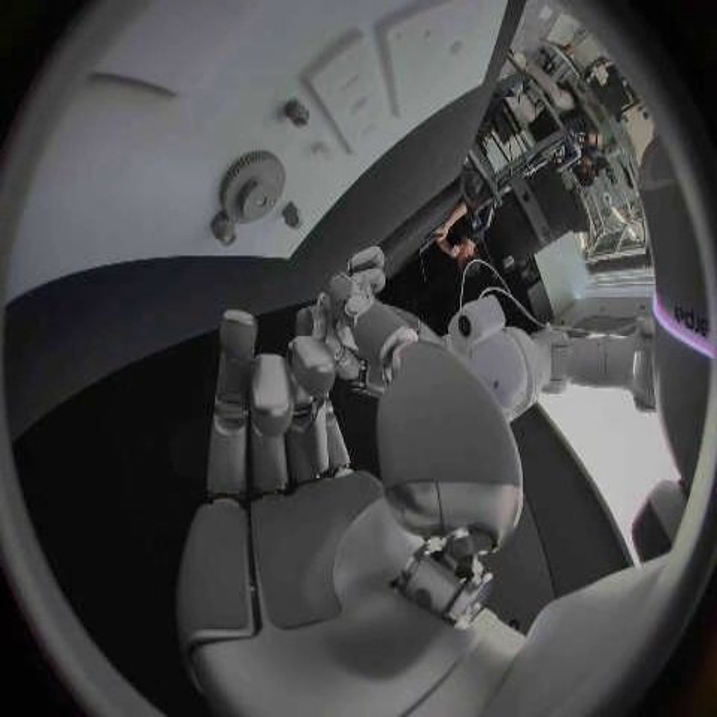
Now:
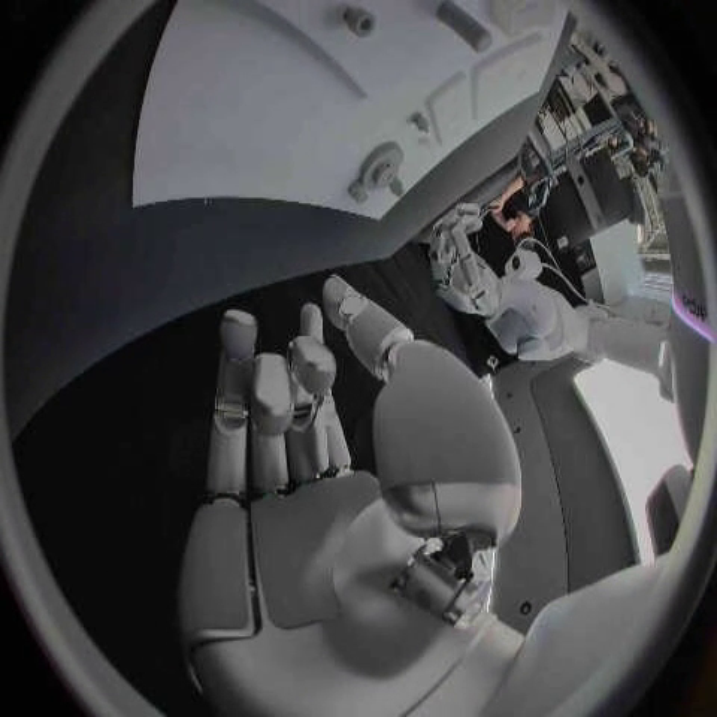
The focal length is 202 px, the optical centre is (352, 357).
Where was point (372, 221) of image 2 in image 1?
[279, 262]
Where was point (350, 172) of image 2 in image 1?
[204, 203]
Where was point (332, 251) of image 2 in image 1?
[235, 301]
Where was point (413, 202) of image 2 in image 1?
[334, 233]
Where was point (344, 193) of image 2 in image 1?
[206, 232]
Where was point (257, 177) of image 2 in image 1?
[65, 244]
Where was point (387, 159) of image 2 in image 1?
[253, 175]
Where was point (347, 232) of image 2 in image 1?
[246, 277]
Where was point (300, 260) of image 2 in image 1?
[191, 318]
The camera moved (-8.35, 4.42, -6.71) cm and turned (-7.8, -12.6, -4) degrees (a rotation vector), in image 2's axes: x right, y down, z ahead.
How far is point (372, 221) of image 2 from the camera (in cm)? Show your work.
In image 1: (279, 262)
Lens distortion: too large to triangulate
Depth by eye: about 39.0 cm
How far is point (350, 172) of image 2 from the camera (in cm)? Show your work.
In image 1: (204, 203)
Lens distortion: too large to triangulate
Depth by eye: about 19.6 cm
